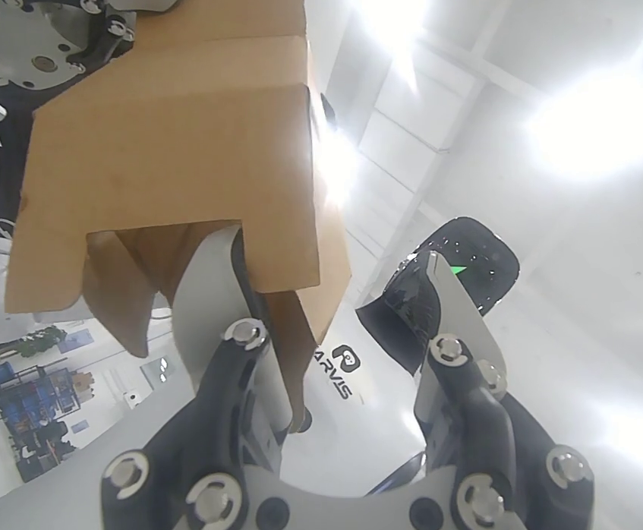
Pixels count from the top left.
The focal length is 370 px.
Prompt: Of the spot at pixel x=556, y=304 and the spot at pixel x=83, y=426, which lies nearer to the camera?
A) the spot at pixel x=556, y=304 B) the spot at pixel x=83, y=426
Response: A

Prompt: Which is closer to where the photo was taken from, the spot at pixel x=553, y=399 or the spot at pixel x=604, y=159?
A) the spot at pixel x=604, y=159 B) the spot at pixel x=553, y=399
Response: A

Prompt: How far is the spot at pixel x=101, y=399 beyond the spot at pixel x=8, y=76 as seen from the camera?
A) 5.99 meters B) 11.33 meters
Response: A

